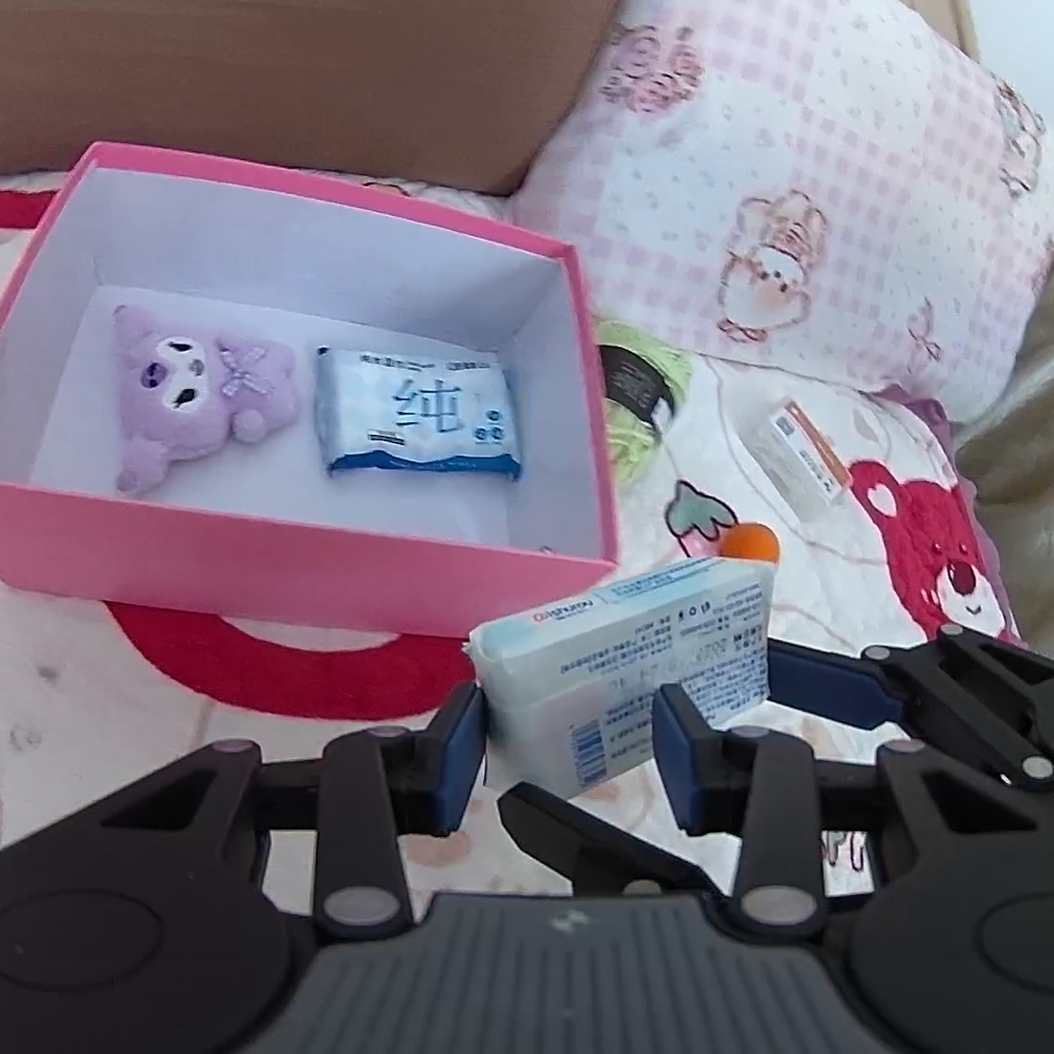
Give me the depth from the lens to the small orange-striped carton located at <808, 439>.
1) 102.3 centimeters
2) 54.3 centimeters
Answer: 2
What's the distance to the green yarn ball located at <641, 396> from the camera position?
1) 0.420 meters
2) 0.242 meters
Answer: 1
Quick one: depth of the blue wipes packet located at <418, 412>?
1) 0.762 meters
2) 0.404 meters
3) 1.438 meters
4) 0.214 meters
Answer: 2
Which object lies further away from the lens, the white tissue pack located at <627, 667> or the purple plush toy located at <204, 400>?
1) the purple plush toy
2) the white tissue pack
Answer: 1
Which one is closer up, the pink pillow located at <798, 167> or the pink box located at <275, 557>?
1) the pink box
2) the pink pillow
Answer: 1
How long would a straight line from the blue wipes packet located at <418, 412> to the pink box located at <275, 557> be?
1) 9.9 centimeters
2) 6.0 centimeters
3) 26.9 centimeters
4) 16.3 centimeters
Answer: 4
